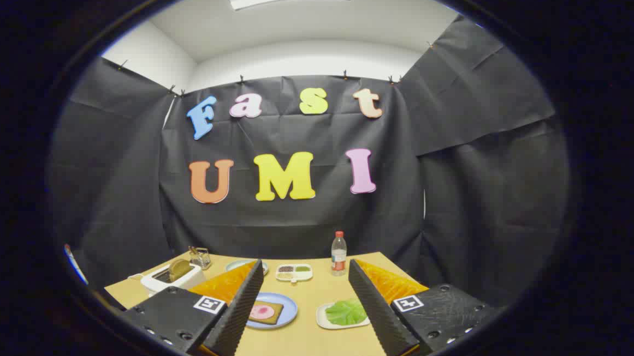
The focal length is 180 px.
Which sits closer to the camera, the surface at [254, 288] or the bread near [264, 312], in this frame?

The surface at [254, 288] is the nearer one.

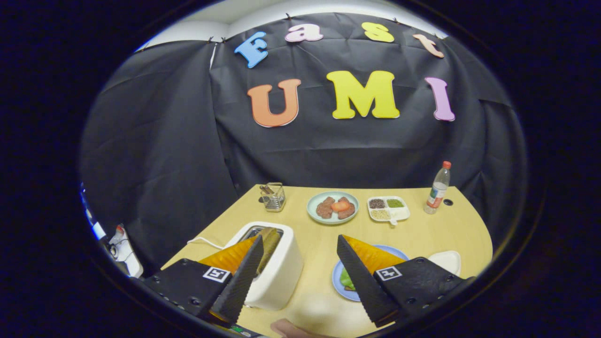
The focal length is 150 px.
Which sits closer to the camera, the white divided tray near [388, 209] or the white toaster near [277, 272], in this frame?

The white toaster is the nearer one.

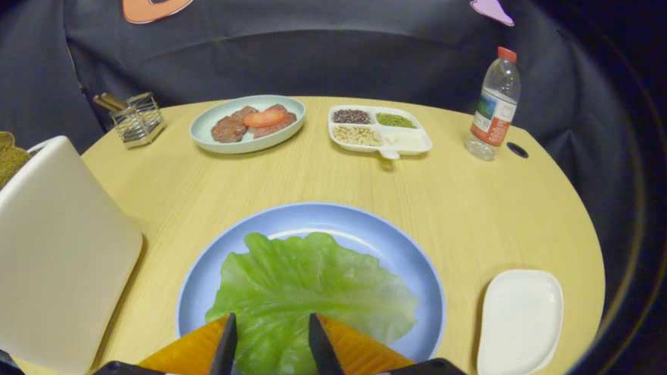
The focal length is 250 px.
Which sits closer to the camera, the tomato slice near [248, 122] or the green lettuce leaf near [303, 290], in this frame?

The green lettuce leaf is the nearer one.

